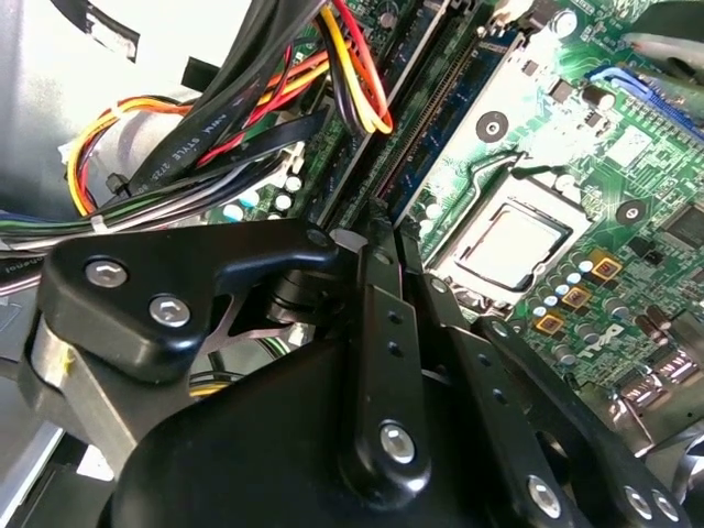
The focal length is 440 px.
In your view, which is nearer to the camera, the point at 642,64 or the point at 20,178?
the point at 642,64

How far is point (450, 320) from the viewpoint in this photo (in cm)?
11.1

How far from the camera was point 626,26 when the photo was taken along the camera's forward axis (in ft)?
0.461

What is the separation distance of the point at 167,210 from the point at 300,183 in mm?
60

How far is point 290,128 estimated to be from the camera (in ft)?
0.385

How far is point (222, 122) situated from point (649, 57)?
0.403 ft

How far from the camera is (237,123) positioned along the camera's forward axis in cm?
10.4

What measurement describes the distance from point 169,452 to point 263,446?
0.042ft

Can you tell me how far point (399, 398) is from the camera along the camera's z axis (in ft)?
0.238

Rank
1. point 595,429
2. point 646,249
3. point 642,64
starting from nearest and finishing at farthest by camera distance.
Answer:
point 595,429 → point 642,64 → point 646,249

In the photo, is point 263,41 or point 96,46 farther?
point 96,46

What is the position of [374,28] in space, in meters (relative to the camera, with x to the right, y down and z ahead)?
(0.008, -0.075, 0.139)

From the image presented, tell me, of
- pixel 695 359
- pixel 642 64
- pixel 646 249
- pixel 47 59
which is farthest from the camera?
pixel 695 359

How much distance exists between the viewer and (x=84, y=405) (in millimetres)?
69

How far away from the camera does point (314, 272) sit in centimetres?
10.9

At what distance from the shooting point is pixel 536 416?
4.01 inches

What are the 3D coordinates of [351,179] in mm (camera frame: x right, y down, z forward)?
(1, -31, 166)

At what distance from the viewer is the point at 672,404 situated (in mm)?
226

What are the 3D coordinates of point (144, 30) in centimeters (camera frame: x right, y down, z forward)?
(-4.9, -5.5, 10.3)

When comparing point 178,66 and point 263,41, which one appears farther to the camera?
point 178,66

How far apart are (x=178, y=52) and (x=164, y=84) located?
70 mm

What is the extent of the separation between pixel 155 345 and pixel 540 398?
0.085 m

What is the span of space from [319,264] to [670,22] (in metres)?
0.107
